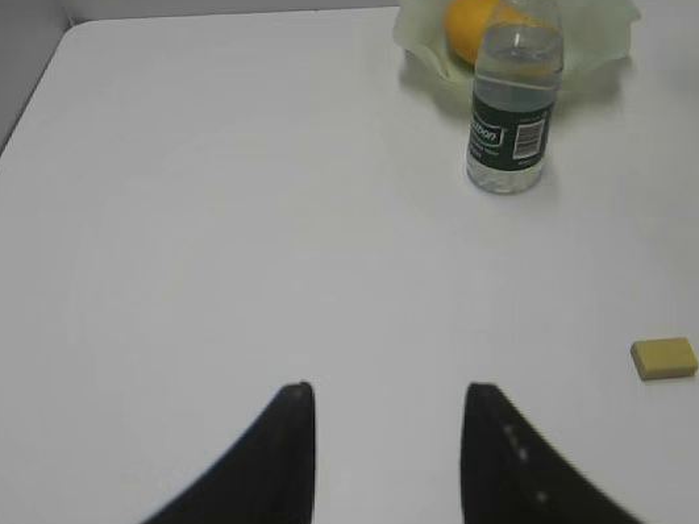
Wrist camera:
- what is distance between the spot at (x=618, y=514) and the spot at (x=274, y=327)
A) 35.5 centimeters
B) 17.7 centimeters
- A) 35.5 centimeters
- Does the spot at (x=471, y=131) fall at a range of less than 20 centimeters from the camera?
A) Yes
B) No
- B) No
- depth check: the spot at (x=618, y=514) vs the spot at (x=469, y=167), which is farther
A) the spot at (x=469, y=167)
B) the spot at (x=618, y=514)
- A) the spot at (x=469, y=167)
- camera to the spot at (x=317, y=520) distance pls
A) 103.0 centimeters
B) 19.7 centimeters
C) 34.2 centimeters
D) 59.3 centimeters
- C) 34.2 centimeters
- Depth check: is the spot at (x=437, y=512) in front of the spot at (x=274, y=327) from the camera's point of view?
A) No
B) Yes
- B) Yes
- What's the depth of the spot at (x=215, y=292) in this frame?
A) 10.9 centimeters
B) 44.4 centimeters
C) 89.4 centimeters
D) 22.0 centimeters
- B) 44.4 centimeters
